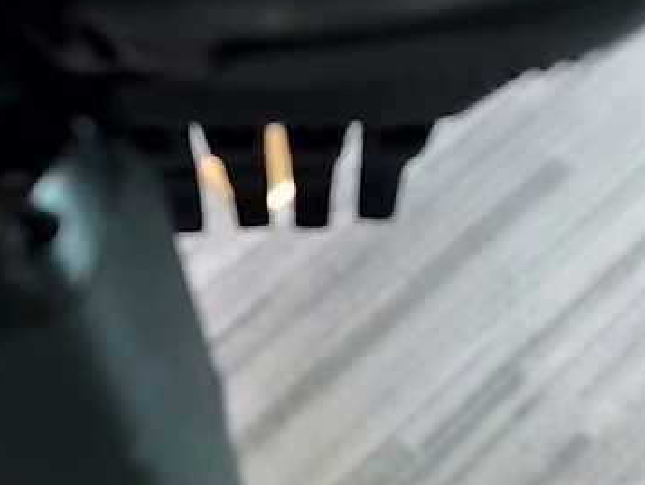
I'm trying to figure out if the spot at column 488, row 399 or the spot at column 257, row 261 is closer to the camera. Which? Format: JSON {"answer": "spot at column 488, row 399"}
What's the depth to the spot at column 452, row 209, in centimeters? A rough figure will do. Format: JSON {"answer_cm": 64}
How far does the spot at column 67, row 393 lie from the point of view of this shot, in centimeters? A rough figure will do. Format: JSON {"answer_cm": 7}
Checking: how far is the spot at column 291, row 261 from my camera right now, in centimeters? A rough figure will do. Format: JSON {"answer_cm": 64}
